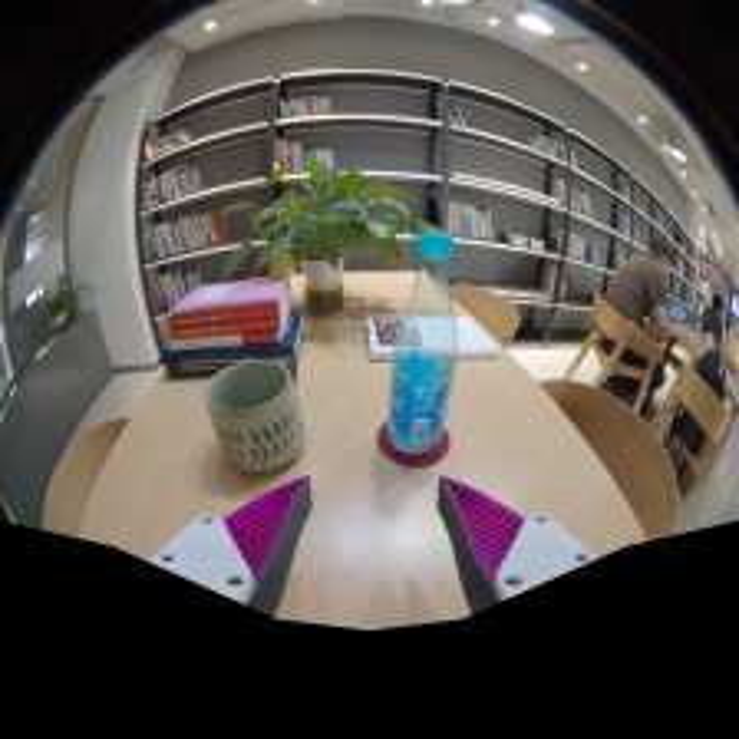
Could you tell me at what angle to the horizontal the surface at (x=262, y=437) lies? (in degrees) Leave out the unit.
89

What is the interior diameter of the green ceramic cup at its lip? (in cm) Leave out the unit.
8.9

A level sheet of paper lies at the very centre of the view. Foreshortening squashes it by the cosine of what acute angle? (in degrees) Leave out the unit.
58

